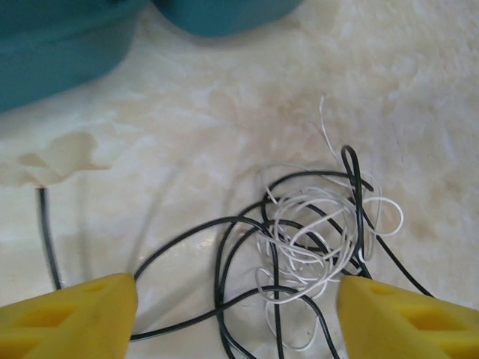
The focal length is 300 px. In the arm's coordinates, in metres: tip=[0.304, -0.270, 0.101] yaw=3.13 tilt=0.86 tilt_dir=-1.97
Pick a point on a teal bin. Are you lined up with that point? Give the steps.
Teal bin: at (58, 44)
Where the gripper would land if lowered straight down: (177, 284)
Offset right in the picture ≈ -0.068 m
Offset up in the picture ≈ 0.093 m
Picture right, in the arm's axes = (cos(yaw), sin(yaw)) = (cos(3.13), sin(3.13)) = (-1.000, 0.012)
Picture up, in the arm's axes = (-sin(yaw), cos(yaw)) = (-0.012, -1.000)
Move = offset right · picture right + offset up · picture up = -0.068 · (-1.000, 0.012) + 0.093 · (-0.012, -1.000) = (0.067, -0.094) m
Target = tip + move = (0.304, -0.270) + (0.067, -0.094) = (0.371, -0.364) m
Length of the move = √(0.067² + (-0.094)²) = 0.115 m
Lined up (within 0.02 m)? 0.115 ≥ 0.02, so no
